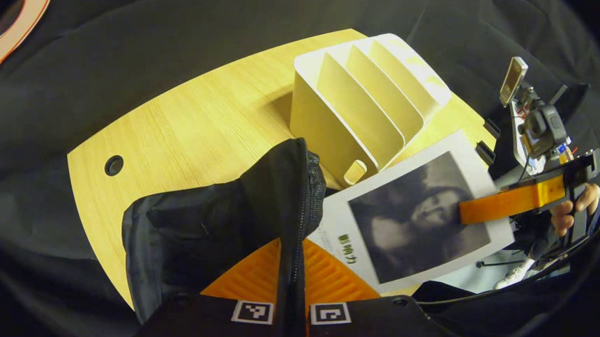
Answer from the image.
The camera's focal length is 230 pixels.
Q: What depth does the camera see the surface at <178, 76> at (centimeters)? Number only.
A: 48.1
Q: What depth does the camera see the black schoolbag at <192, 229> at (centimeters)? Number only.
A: 30.3
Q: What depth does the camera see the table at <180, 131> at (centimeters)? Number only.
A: 45.8
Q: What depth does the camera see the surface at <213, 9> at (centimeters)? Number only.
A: 34.0
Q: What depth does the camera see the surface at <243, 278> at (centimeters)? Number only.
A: 9.0
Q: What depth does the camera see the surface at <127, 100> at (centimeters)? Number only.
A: 42.0
